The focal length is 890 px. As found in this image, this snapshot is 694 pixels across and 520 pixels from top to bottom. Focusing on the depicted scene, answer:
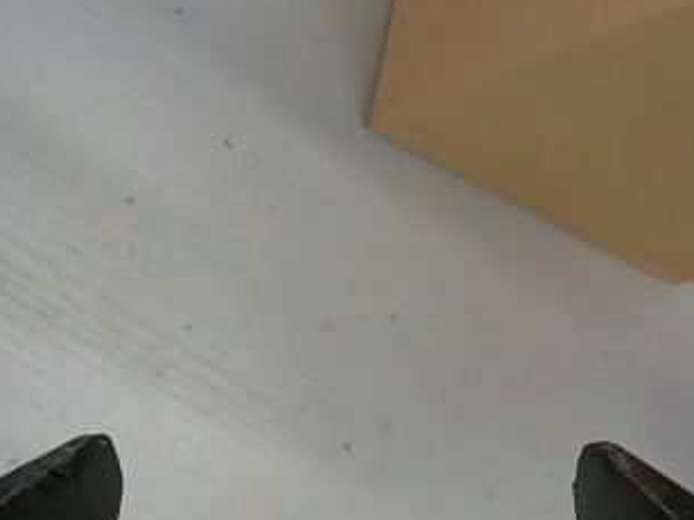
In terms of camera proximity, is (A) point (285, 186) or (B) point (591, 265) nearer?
(A) point (285, 186)

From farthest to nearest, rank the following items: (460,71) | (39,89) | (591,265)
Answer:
(591,265)
(460,71)
(39,89)

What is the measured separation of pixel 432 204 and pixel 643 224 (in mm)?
95

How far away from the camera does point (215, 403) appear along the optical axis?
31.2cm

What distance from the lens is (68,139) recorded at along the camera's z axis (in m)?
0.293

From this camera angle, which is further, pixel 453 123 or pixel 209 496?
pixel 453 123

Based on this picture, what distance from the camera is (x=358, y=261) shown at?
35.1 cm

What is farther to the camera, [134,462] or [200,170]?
[200,170]

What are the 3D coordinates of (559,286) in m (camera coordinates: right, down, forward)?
(0.099, 0.013, 0.413)

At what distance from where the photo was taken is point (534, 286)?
1.327 ft

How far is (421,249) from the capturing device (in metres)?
0.369

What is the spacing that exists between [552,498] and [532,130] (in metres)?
0.176

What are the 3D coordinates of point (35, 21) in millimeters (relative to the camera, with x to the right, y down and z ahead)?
(-98, -74, 290)

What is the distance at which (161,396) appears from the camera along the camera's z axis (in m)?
0.301

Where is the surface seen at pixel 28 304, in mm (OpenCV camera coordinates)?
(-100, 14, 280)

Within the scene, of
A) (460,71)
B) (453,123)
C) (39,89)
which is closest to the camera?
(39,89)

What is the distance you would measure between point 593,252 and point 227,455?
212 millimetres

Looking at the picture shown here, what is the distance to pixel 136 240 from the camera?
0.302 m

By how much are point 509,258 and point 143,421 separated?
0.594 ft

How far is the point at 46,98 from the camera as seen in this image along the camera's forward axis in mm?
290

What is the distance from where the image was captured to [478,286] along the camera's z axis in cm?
38.4

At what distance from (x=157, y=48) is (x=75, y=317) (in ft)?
0.315

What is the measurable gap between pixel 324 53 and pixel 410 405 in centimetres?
14.3
